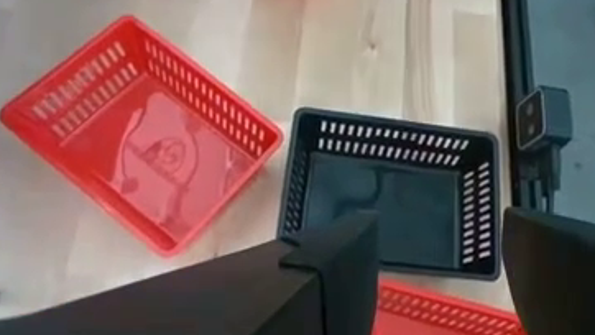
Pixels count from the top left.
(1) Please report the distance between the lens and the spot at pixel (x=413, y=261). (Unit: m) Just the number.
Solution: 0.422
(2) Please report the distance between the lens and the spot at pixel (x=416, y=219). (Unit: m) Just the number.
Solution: 0.433
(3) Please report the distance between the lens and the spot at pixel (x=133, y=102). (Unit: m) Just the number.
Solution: 0.461
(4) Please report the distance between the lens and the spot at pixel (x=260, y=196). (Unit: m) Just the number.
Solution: 0.435
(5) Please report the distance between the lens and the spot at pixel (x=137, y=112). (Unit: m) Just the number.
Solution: 0.457
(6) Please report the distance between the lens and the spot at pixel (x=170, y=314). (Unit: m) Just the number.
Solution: 0.049
